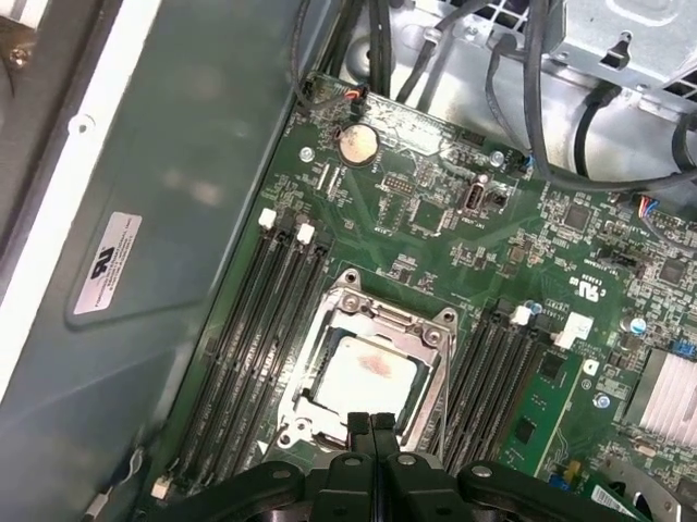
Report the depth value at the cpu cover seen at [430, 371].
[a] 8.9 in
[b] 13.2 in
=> [a]
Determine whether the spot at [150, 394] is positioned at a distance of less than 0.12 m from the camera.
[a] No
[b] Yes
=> [a]
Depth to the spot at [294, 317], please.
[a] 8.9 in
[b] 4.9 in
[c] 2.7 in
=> [a]
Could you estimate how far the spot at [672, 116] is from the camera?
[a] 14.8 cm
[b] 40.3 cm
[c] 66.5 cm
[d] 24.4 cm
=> [d]
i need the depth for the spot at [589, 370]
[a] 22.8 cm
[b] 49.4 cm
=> [a]
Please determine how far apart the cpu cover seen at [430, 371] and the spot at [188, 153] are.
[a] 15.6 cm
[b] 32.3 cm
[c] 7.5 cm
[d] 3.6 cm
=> [a]
